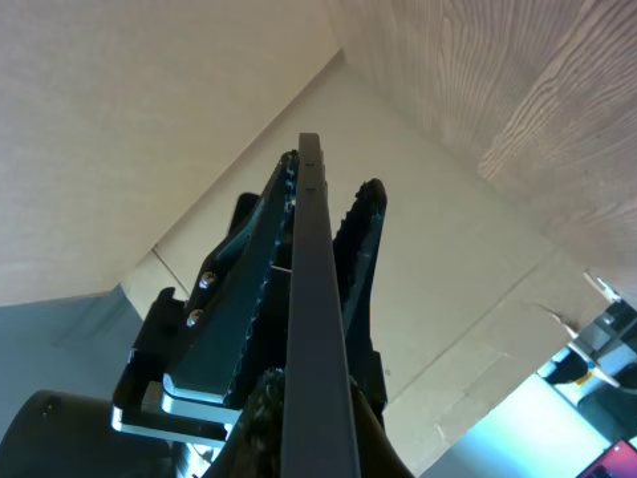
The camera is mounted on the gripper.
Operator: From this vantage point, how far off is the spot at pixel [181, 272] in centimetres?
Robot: ~104.2 centimeters
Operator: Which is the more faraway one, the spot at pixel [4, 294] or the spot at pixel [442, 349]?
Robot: The spot at pixel [442, 349]
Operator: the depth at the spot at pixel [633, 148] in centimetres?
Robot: ~38.9 centimeters
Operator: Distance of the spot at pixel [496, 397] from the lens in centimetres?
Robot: ~87.0 centimeters
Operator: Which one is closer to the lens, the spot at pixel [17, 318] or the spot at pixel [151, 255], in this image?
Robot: The spot at pixel [151, 255]
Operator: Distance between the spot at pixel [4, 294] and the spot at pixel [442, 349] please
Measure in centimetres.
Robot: ~82.6 centimeters
